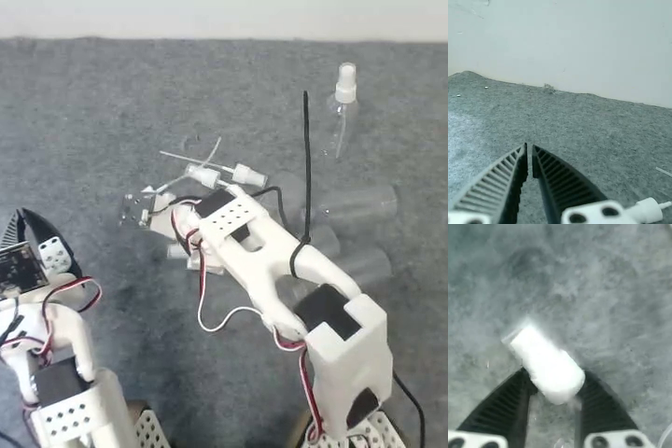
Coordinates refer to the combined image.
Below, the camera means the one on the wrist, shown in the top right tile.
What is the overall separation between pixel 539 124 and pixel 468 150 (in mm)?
147

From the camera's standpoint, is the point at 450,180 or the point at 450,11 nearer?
the point at 450,180

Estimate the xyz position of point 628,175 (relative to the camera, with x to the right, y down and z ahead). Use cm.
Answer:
(10.8, 10.1, 34.9)

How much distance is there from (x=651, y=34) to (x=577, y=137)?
24.7 cm

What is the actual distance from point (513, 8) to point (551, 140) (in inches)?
11.85

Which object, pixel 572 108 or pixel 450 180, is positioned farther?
pixel 572 108

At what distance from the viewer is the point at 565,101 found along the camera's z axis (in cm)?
50.6

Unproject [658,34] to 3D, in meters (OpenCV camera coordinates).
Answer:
(0.189, -0.151, 0.424)

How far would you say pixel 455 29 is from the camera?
52.7 cm

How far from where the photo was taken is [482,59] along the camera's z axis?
22.27 inches

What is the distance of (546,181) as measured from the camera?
94 millimetres

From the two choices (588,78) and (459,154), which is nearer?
(459,154)

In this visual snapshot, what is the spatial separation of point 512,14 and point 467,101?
0.734ft

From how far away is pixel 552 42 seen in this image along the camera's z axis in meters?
0.488

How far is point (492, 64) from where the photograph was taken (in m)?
0.566

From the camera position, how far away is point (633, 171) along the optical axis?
0.355 meters

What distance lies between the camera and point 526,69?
54.9 centimetres

